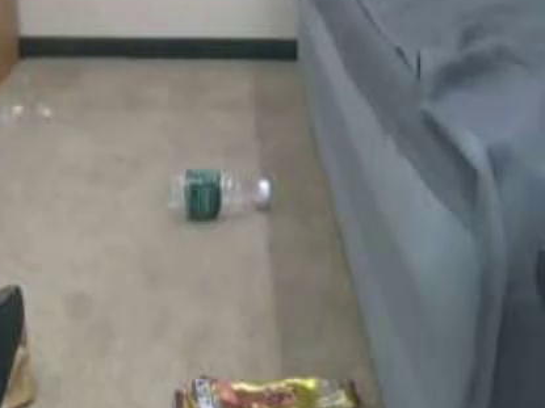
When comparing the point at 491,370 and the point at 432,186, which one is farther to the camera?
the point at 432,186

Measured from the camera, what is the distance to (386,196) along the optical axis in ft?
2.034

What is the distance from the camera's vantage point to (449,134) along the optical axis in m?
0.490

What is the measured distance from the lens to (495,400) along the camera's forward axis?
0.424m

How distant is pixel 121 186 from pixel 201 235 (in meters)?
0.223

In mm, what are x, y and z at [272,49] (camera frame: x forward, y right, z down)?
(1943, -4, -347)

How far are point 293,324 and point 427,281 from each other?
39.8 cm

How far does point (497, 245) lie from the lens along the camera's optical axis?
411 millimetres

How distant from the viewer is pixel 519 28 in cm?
73.5

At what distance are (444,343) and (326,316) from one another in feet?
1.422

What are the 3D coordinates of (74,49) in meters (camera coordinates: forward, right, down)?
(1.891, -0.591, -0.345)

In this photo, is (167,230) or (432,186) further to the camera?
(167,230)

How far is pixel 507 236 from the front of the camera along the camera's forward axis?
410mm

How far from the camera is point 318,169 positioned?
1.311 m

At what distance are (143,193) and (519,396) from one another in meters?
0.869

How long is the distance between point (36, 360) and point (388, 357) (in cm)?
43.7

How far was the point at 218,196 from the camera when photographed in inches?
43.60

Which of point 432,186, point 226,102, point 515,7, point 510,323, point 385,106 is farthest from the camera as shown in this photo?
point 226,102

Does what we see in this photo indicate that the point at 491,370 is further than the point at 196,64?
No

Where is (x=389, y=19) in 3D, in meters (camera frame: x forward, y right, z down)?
(0.752, 0.132, -0.159)

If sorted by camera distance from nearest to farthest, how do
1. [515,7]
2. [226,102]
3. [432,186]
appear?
[432,186], [515,7], [226,102]

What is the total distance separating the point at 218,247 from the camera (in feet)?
3.417

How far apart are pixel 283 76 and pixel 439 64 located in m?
1.264
